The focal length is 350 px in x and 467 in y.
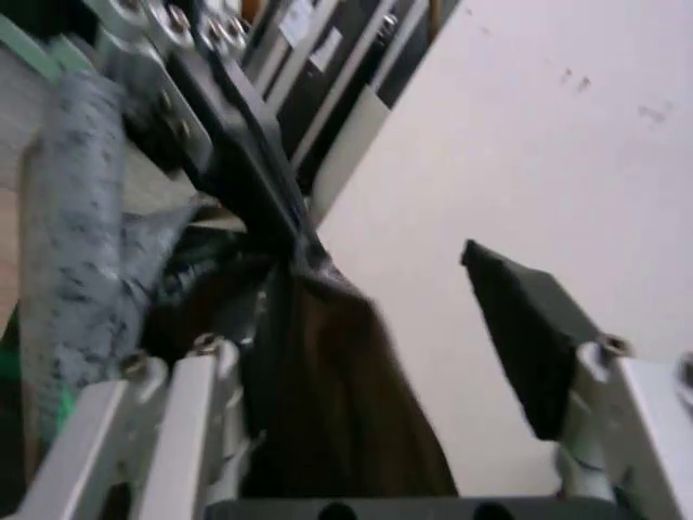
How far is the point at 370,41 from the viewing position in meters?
1.142

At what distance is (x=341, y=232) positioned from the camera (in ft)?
2.609

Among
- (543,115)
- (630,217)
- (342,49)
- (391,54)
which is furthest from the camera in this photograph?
(391,54)

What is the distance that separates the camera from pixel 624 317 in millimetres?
383

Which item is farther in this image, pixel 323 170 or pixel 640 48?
pixel 323 170

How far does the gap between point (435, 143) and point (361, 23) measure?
1.979 ft

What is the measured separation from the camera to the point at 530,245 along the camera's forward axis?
480 mm

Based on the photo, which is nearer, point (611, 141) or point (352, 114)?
point (611, 141)

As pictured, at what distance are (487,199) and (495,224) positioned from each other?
0.123 ft

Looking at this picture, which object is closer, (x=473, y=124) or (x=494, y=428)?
(x=494, y=428)

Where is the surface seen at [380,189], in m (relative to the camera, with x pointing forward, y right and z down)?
(0.739, 0.077, -0.113)

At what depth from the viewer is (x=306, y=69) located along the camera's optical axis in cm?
112.7

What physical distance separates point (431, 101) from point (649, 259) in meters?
0.429

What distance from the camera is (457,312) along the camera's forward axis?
0.529 m

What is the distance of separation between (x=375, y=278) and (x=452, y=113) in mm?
272

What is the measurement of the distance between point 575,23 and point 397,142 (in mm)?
330

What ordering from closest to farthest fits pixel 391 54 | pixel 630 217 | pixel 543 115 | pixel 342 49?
pixel 630 217 → pixel 543 115 → pixel 342 49 → pixel 391 54

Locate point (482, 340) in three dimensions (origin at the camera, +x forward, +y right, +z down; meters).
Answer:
(0.491, 0.194, 0.083)

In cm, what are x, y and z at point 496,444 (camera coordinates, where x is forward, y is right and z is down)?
(43.7, 19.1, 17.2)

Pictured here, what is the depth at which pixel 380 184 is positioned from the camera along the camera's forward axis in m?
0.743

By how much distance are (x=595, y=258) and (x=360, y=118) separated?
2.783 ft

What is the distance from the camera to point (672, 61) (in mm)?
420

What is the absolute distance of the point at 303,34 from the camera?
3.523 feet
